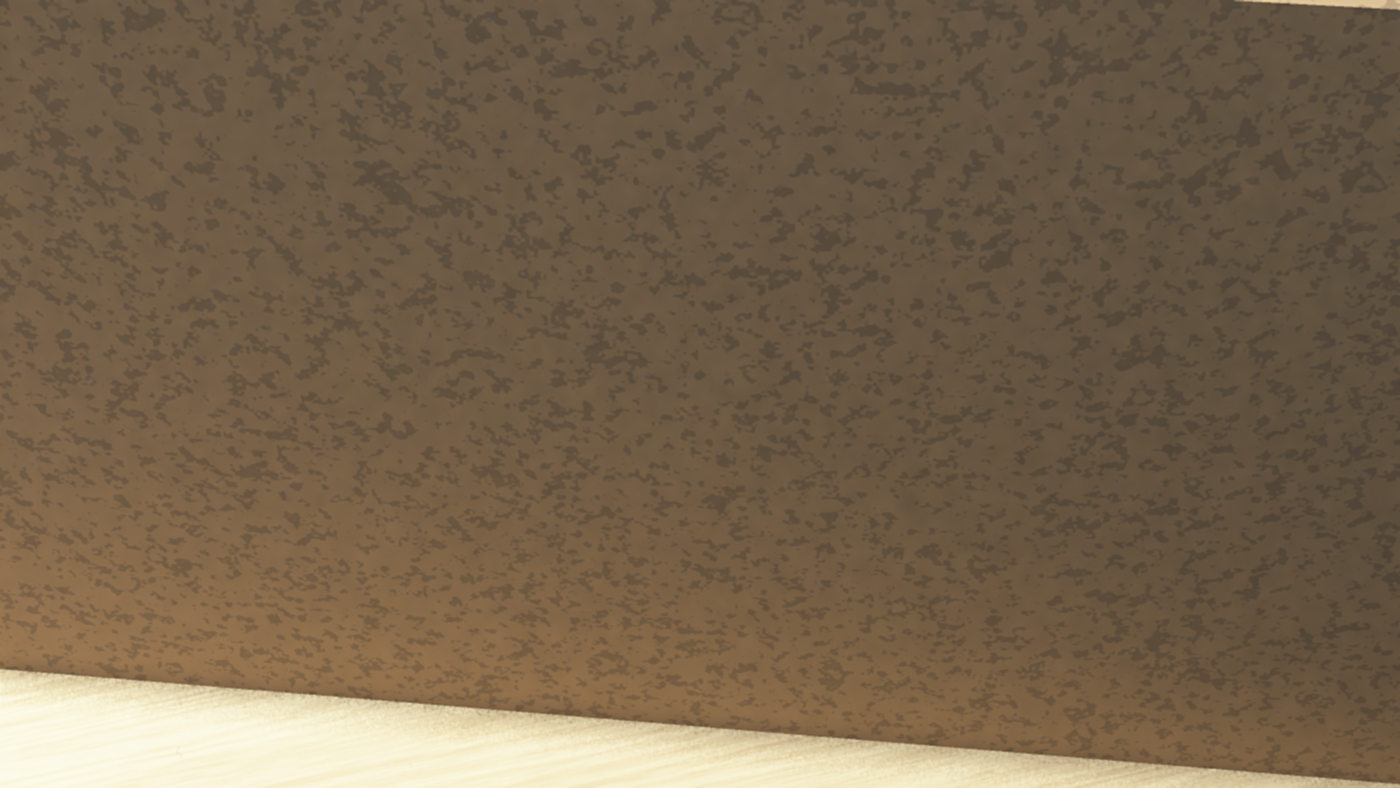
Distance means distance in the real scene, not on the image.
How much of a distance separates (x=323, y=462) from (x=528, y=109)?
3.36 inches

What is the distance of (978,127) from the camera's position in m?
0.21

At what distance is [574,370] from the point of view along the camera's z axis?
255mm

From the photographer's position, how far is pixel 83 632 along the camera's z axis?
1.053ft

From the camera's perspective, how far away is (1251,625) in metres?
0.29

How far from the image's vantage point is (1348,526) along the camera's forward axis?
265 mm

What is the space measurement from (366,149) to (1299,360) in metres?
0.14

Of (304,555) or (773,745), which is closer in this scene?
(304,555)

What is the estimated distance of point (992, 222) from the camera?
22.6cm

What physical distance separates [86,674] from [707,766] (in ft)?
0.41

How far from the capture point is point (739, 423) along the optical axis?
0.26 m

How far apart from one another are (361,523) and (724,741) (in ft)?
0.28

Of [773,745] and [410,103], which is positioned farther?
[773,745]

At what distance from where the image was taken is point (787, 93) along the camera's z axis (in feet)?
0.70

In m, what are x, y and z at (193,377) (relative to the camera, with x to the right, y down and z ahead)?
(-0.081, -0.003, 0.264)

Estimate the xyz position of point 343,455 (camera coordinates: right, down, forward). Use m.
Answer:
(-0.059, 0.010, 0.275)

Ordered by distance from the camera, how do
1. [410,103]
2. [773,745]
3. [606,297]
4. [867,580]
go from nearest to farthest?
[410,103] < [606,297] < [867,580] < [773,745]

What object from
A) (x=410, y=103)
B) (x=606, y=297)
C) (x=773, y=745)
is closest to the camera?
(x=410, y=103)

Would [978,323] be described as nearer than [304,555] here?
Yes

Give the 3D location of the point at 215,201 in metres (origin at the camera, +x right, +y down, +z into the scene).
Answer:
(-0.069, -0.027, 0.236)

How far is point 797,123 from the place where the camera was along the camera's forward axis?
21.7 cm

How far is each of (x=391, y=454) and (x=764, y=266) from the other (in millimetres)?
76

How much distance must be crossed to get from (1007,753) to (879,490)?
8.1 centimetres
